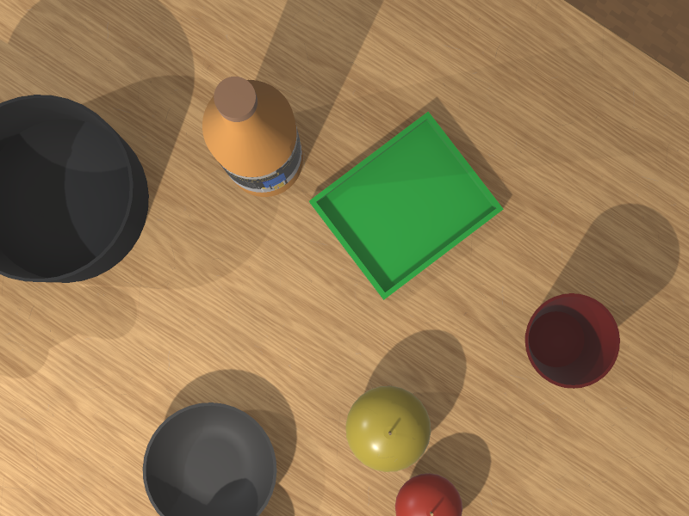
**So how far away from us is the spot at pixel (355, 92) in this picture (metres)?**
1.088 m

**In this picture, how far from the camera is the tray at (406, 205) (metres)?**
1.078 m

**I want to know how far the bowl at (209, 463) is from the camera. In metres, please.**
1.063 m

**Where along the depth axis is the spot at pixel (489, 216), counting from the camera (metres)?**
1.067 m

**Estimate the camera's range to the cup at (572, 340). In metres, please.**
1.070 m

**Could you estimate how far the bottle at (253, 136) is from the camera (metres)?**
0.852 m

**What's the depth to the spot at pixel (83, 330) (metres)?**
1.074 m

**Where along the depth axis is the spot at pixel (443, 353), counting from the camera (metres)?**
1.073 m

